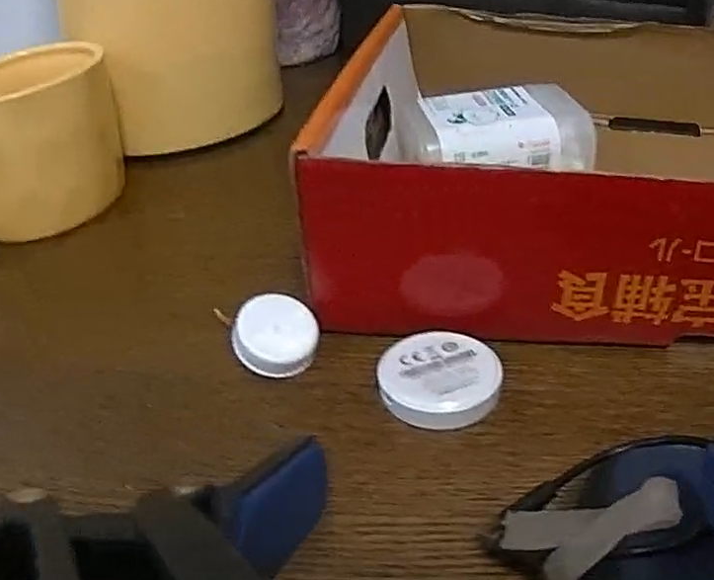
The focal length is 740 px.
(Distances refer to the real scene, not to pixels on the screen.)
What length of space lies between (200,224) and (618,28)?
0.841 ft

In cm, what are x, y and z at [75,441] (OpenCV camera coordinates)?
(-9.7, 5.0, 23.2)

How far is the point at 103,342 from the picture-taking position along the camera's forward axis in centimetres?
27.6

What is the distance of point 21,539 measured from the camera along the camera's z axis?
0.291 ft

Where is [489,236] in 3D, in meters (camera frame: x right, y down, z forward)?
(0.042, -0.017, 0.231)

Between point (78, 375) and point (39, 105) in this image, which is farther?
point (39, 105)

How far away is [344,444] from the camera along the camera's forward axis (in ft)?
0.734

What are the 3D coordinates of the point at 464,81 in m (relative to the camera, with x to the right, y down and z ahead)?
(0.062, -0.126, 0.427)

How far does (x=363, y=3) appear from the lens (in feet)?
1.680

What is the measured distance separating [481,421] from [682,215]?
9.1cm

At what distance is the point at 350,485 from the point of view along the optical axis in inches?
8.23

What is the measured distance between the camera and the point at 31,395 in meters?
0.252

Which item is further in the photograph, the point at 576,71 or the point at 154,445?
the point at 576,71

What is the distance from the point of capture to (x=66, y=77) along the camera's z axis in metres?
0.320

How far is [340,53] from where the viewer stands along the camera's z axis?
56.8cm

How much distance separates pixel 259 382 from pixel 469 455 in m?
0.078

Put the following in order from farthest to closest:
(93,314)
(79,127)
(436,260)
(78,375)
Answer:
(79,127) > (93,314) > (78,375) > (436,260)

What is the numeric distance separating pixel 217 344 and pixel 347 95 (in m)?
0.108

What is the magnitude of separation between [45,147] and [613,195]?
0.851ft

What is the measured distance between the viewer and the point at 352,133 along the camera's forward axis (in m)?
0.288

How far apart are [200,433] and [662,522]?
149mm

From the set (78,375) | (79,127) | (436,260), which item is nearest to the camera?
(436,260)
